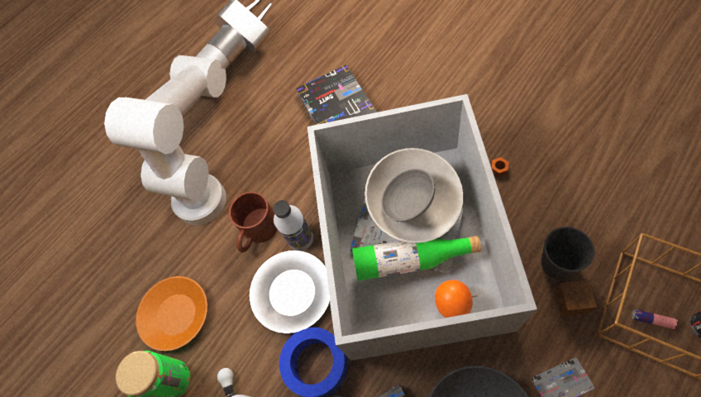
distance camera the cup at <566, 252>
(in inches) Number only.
35.4
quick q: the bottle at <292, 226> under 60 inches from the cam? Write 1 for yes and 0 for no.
1
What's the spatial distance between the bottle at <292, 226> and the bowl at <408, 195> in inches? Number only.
8.9
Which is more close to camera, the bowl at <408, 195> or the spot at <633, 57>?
bowl at <408, 195>
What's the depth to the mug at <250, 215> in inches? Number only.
40.5
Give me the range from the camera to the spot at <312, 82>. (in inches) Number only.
44.9
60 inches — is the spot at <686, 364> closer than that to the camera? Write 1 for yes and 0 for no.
1
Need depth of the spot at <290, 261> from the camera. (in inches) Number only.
37.9
